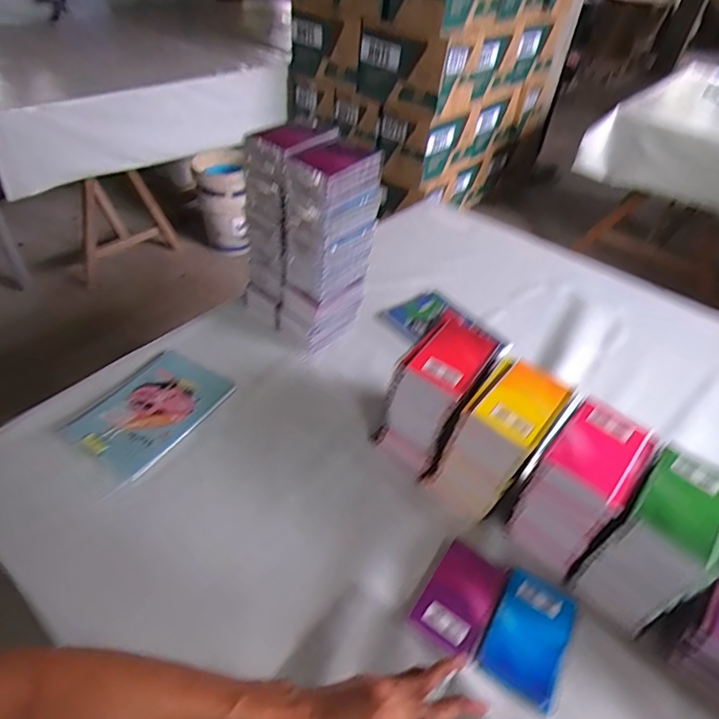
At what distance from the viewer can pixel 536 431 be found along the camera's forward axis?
0.584m

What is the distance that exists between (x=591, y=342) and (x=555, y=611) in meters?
0.593

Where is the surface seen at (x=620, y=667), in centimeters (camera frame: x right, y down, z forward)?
(30.9, 36.6, 57.9)

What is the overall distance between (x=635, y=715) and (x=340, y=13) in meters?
2.635

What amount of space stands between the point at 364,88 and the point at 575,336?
1970mm

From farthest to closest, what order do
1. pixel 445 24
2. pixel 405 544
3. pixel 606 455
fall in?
pixel 445 24 > pixel 405 544 > pixel 606 455

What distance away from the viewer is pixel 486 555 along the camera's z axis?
68.6 cm

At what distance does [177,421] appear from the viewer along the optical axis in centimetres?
77.8

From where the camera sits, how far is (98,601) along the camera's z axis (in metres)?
0.655

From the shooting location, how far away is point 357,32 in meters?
2.298

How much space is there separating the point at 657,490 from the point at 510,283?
2.294 ft

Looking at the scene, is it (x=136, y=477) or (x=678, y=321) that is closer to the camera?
(x=136, y=477)

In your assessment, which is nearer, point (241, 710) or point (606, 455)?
point (241, 710)

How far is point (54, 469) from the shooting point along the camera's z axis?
702 millimetres

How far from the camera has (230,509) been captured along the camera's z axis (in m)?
0.736

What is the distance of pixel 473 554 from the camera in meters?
0.687

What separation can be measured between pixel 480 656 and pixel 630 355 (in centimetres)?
70.2

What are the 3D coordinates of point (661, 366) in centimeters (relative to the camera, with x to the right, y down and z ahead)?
(61.6, 1.4, 99.5)

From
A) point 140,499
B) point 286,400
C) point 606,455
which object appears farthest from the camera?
point 286,400

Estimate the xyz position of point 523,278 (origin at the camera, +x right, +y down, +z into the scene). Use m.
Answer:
(0.394, -0.196, 1.173)

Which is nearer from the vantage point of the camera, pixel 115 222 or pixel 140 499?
pixel 140 499

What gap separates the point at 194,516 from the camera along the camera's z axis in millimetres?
721

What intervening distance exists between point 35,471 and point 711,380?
119.6 centimetres
